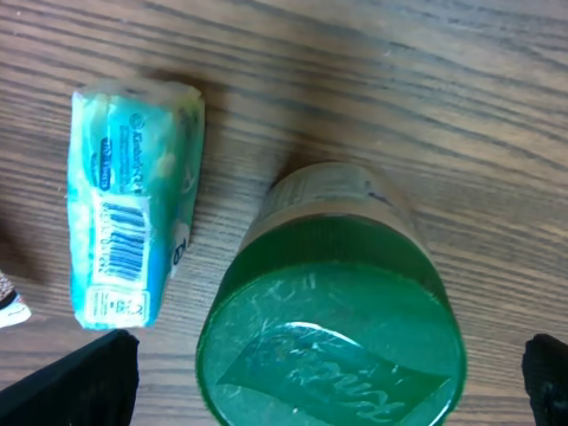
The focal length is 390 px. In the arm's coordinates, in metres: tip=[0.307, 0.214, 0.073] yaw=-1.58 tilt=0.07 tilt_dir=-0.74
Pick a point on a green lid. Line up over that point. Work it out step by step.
Green lid: at (327, 343)
Spot straight below the gripper: (339, 352)
Offset right in the picture ≈ -0.003 m
Offset up in the picture ≈ 0.006 m
Picture right, in the arm's axes = (cos(yaw), sin(yaw)) = (cos(-1.58), sin(-1.58)) = (-0.009, -1.000)
Picture up, in the arm's axes = (-sin(yaw), cos(yaw)) = (1.000, -0.009)
Move = offset right * picture right + offset up * picture up = -0.003 * (-0.009, -1.000) + 0.006 * (1.000, -0.009) = (0.006, 0.003) m
Target = tip + move = (0.307, 0.214) + (0.006, 0.003) = (0.313, 0.217) m
Distance to move = sqrt(0.006^2 + 0.003^2) = 0.007 m
Lined up before the move (within 0.02 m)? 0.007 < 0.02, so yes
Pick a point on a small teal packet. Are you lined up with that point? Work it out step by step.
Small teal packet: at (124, 237)
Spot straight below the gripper: (339, 352)
Offset right in the picture ≈ -0.064 m
Offset up in the picture ≈ 0.016 m
Picture right, in the arm's axes = (cos(yaw), sin(yaw)) = (cos(-1.58), sin(-1.58)) = (-0.009, -1.000)
Picture up, in the arm's axes = (-sin(yaw), cos(yaw)) = (1.000, -0.009)
Move = offset right * picture right + offset up * picture up = -0.064 * (-0.009, -1.000) + 0.016 * (1.000, -0.009) = (0.017, 0.064) m
Target = tip + move = (0.307, 0.214) + (0.017, 0.064) = (0.324, 0.278) m
Distance to move = sqrt(0.017^2 + 0.064^2) = 0.066 m
Lined up (within 0.02 m)? 0.066 >= 0.02, so no
